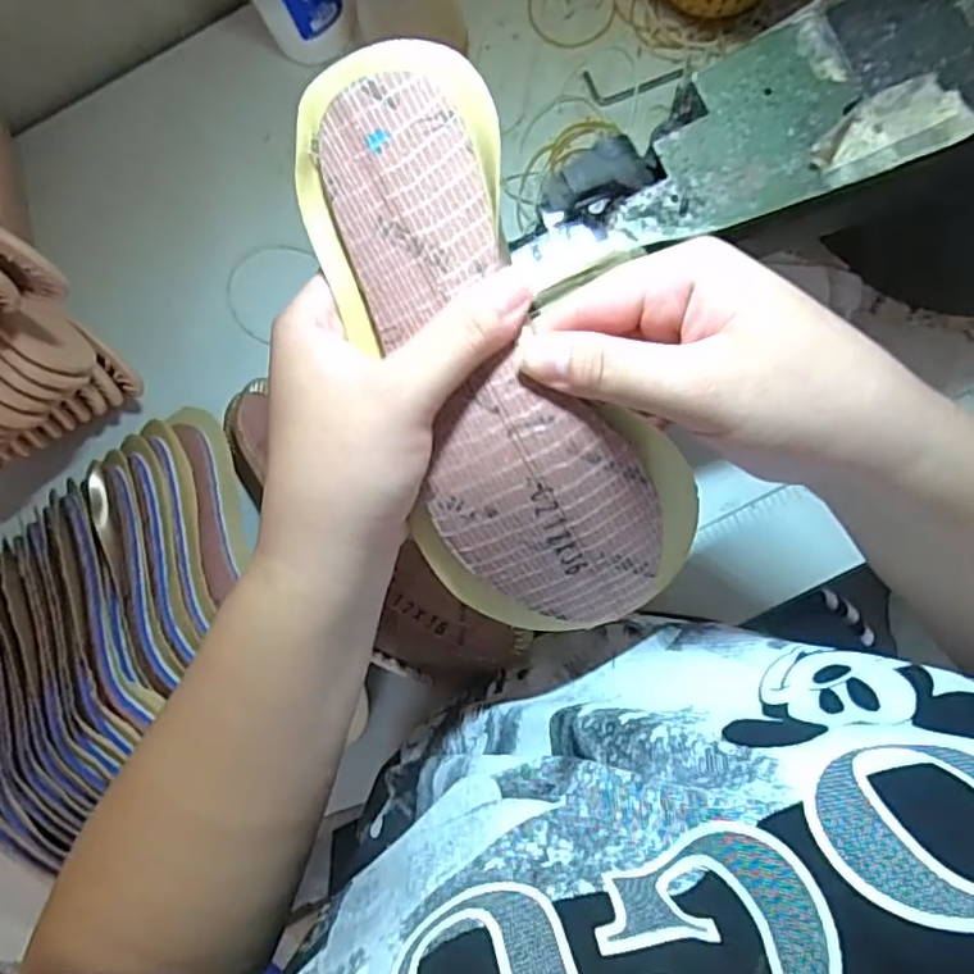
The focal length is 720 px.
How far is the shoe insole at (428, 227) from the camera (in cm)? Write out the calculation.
Edge pixels: (327, 66), (621, 618)
Actual size ~ 23.2 cm
Size in pixels = sqrt((621 - 327)**2 + (618 - 66)**2) = 625 px
Depth = focal length * actual size / size in pixels = 720 * 23.2 / 625 = 26.7 cm
